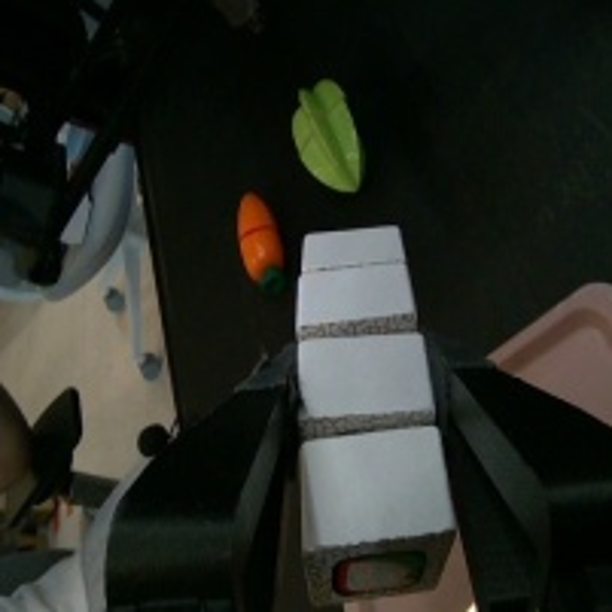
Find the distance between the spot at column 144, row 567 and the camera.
That's 72 millimeters.
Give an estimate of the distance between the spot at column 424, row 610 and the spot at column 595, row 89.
roughly 257 millimeters
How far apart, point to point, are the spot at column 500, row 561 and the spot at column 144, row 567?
Looks like 75 millimeters.
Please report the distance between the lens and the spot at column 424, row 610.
The camera is 284 millimeters from the spot at column 424, row 610.
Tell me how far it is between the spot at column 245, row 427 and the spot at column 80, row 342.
Looks like 2048 millimeters.
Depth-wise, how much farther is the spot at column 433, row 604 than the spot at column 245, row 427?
Depth difference is 186 millimeters.
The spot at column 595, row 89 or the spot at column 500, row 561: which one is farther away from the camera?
The spot at column 595, row 89 is deeper.
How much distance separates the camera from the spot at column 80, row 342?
Its depth is about 1946 millimeters.
